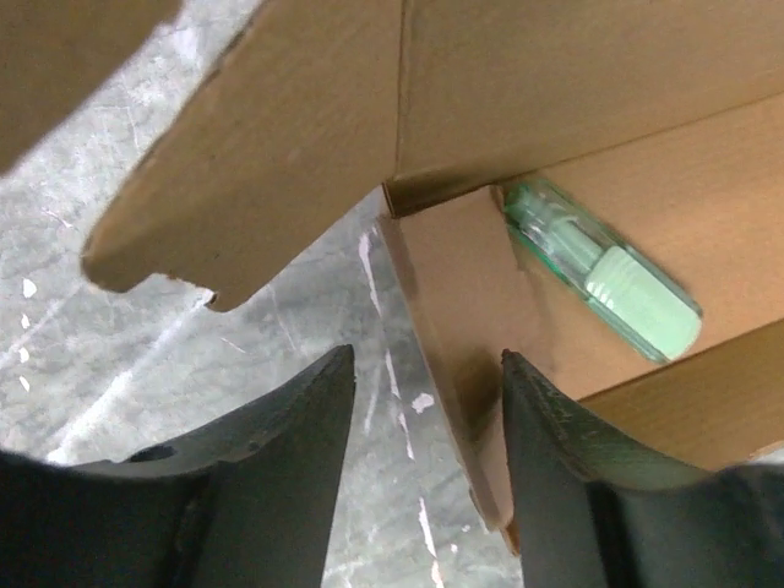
### How far is the box seen at (x=780, y=180) from where the picture was taken? Report lengths in inches.
8.2 inches

### Please, the length of the small green bottle seen at (x=636, y=299)? Report lengths in inches.
3.5 inches

### Work out how far the small green bottle seen at (x=636, y=299) is from the box seen at (x=780, y=180). Report lengths in inches.
3.3 inches

### How wide is the small green bottle seen at (x=636, y=299) from the gripper's point of view? Report lengths in inches.
1.0 inches

